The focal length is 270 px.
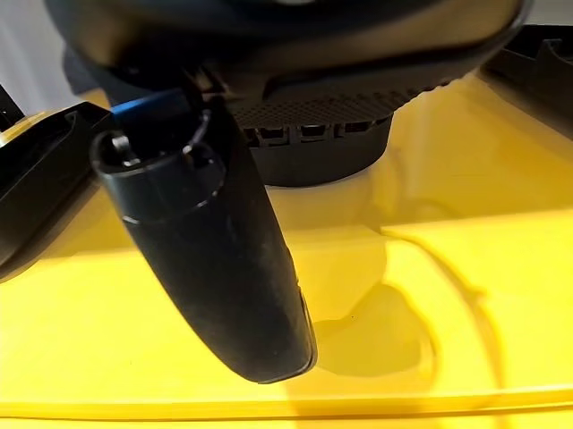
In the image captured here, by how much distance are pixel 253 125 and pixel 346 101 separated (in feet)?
0.10

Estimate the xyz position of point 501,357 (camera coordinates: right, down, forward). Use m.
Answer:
(0.093, 0.058, 0.114)

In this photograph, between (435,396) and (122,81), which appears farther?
(435,396)

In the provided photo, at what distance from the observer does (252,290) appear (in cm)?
6.3

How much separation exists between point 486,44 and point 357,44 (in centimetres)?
2.7

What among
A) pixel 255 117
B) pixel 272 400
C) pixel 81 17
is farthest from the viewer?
pixel 272 400

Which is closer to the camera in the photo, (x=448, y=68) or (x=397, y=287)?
(x=448, y=68)

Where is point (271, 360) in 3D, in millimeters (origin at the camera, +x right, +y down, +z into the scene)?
(-4, 39, 75)

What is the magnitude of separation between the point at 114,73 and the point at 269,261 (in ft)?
0.16

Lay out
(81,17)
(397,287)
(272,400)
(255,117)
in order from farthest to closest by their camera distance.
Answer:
(397,287) > (272,400) > (255,117) > (81,17)

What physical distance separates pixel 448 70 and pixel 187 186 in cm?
5.9

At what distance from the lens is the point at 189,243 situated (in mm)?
52

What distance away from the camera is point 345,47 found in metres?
0.05

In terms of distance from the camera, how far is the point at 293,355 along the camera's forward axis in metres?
0.08

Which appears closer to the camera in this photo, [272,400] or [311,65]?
[311,65]

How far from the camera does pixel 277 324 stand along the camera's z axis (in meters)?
0.07

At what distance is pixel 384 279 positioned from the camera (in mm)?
135

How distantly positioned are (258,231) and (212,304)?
2.0 centimetres

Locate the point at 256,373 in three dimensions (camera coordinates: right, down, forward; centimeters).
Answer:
(-0.9, 4.4, 7.7)

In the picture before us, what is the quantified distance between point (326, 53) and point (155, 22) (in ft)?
0.10

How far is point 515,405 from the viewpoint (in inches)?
4.13

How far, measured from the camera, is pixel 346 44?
4.8 centimetres

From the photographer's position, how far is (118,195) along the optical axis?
0.05 meters
